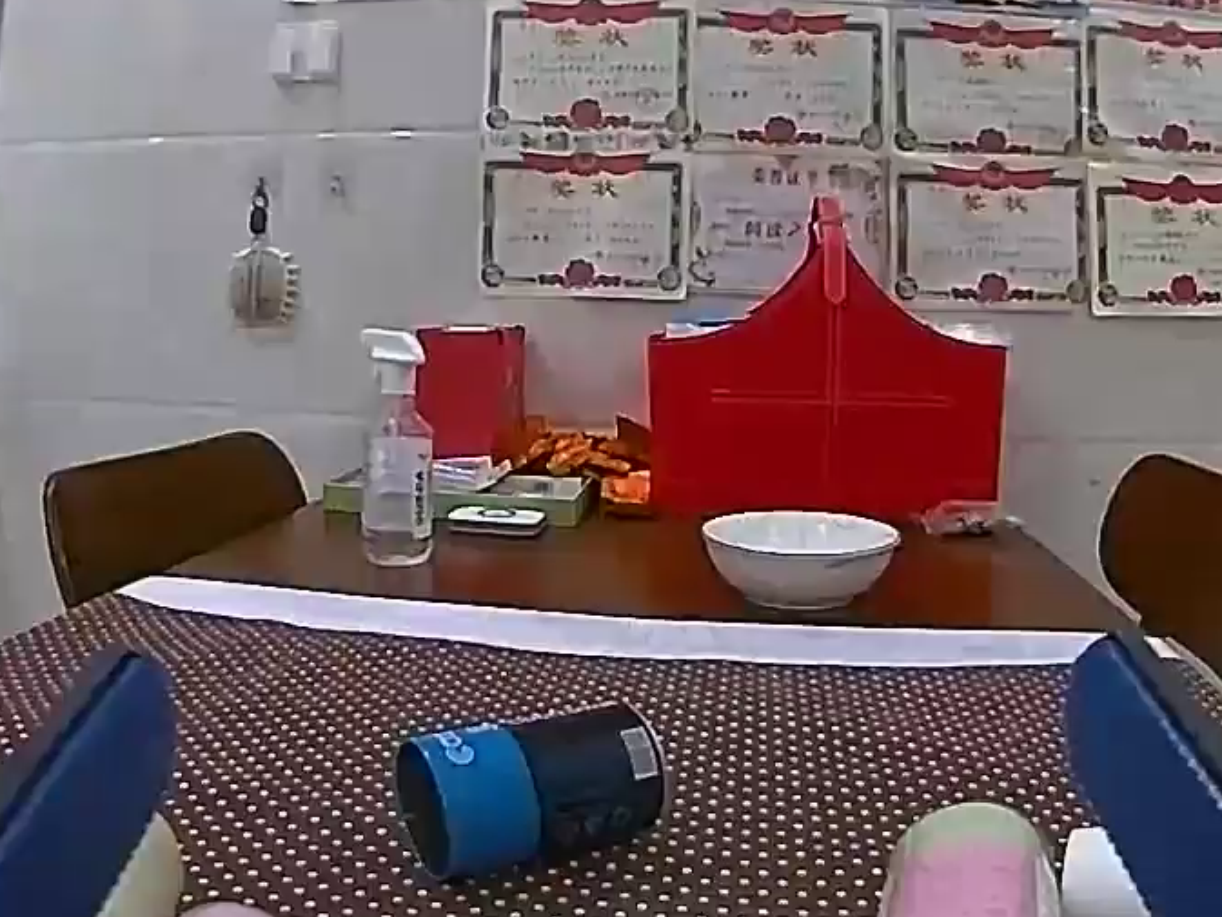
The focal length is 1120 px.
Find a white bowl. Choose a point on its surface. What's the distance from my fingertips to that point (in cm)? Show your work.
Where the fingertips would meet: at (627, 638), depth ≈ 12.9 cm
White bowl: at (799, 562), depth ≈ 87.8 cm
Forward = object depth − fingertip depth = 87.8 − 12.9 = 74.9 cm
Right of the fingertips ≈ 14.5 cm
Down from the fingertips ≈ 15.0 cm
Distance = √(forward² + right² + down²) = √(74.9² + 14.5² + 15.0²) = 77.8 cm
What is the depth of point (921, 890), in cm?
34.4
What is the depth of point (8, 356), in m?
1.599
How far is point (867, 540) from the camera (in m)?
0.965
